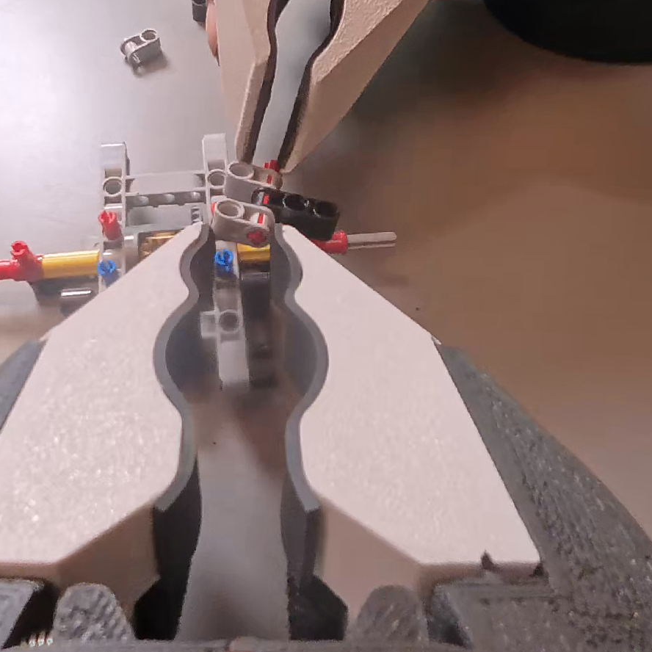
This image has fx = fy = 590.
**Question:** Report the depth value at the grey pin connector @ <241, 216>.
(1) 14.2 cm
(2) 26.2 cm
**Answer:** 1

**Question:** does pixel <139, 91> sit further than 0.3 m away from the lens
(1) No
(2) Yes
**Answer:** 1

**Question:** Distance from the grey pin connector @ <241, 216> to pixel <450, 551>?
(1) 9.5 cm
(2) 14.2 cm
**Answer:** 1

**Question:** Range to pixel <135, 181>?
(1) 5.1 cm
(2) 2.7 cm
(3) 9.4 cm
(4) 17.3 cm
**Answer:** 4

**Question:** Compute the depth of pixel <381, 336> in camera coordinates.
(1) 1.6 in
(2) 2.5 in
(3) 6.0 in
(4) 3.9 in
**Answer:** 4

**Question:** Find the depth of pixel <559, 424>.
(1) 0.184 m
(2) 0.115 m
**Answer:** 1

